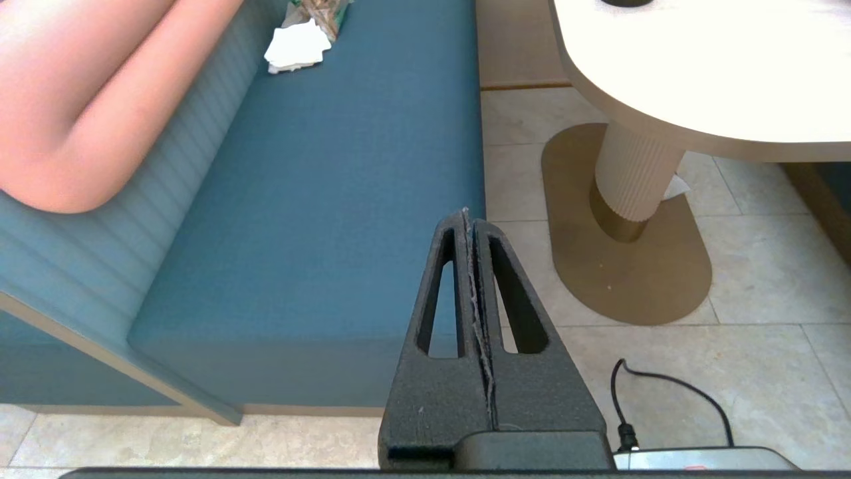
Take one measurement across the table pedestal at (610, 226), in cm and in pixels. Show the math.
Physical size: about 39.0 cm
Edges: (551, 241), (689, 208)
Apparent size = sqrt((689 - 551)^2 + (241 - 208)^2) = 142 px
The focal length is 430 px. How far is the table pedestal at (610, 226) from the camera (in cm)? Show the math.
Distance from the camera = focal length * physical size / apparent size = 430 * 39.0 / 142 = 118.1 cm
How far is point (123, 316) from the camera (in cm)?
60.9
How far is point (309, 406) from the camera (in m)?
0.828
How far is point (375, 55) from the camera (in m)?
0.939
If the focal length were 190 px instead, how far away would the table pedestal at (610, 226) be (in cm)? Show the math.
Distance from the camera = focal length * physical size / apparent size = 190 * 39.0 / 142 = 52.2 cm
